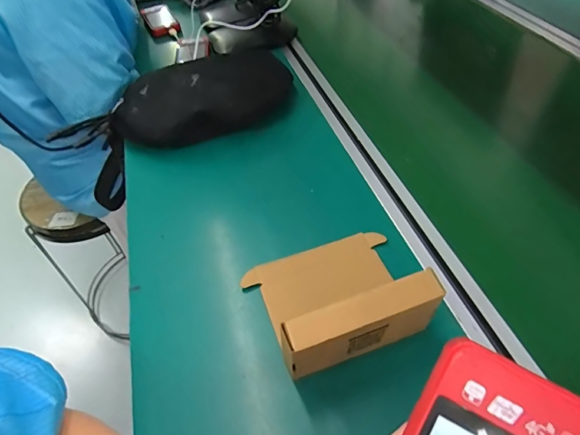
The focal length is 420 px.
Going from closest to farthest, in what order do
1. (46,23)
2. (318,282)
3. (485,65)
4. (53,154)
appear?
1. (318,282)
2. (46,23)
3. (53,154)
4. (485,65)

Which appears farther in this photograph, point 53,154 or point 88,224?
point 88,224

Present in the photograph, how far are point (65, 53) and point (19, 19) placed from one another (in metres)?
0.071

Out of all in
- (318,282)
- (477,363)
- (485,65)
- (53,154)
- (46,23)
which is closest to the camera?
(477,363)

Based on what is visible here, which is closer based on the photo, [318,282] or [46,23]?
[318,282]

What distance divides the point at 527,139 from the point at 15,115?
1.122 meters

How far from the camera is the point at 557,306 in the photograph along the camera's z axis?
101.0cm

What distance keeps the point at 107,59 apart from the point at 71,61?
0.053 metres

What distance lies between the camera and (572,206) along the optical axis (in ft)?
3.198

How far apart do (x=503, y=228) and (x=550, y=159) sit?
23.8 centimetres

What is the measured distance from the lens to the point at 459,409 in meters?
0.162

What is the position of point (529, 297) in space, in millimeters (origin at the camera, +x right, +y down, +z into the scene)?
(621, 209, 1085)

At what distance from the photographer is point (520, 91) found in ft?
3.314

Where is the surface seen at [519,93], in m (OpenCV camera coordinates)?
(0.558, -0.302, 1.015)

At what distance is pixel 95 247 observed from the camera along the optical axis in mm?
1312

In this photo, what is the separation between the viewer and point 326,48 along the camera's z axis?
1.169 metres

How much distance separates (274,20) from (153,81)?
32.3 cm

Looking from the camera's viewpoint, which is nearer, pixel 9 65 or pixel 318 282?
pixel 318 282

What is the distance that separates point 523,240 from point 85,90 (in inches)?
42.46

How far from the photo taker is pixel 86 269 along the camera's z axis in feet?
4.320

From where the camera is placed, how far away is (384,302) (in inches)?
12.54

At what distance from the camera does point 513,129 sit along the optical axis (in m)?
1.074

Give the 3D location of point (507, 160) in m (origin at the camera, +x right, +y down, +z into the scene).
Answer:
(0.582, -0.152, 1.115)
